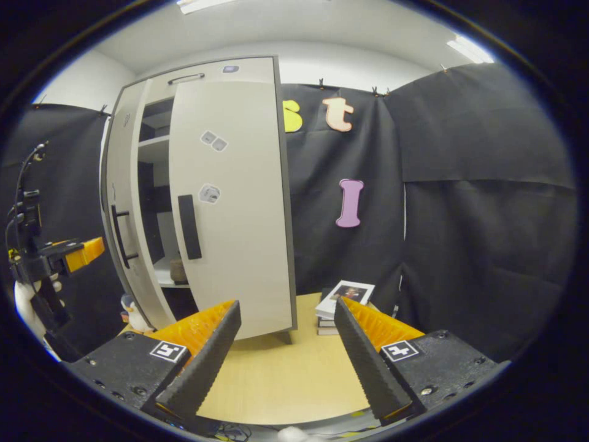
depth reading for the brown shoe at column 177, row 270 = 432 millimetres
greater camera distance (the spot at pixel column 323, row 173, the penguin toy at column 132, row 313) = the spot at pixel column 323, row 173
the spot at pixel column 224, row 162 distance to camera = 391 millimetres
camera depth of the spot at pixel column 300, row 344 = 569 millimetres
the spot at pixel column 155, row 269/the spot at pixel column 350, row 186 closer to camera = the spot at pixel column 155, row 269
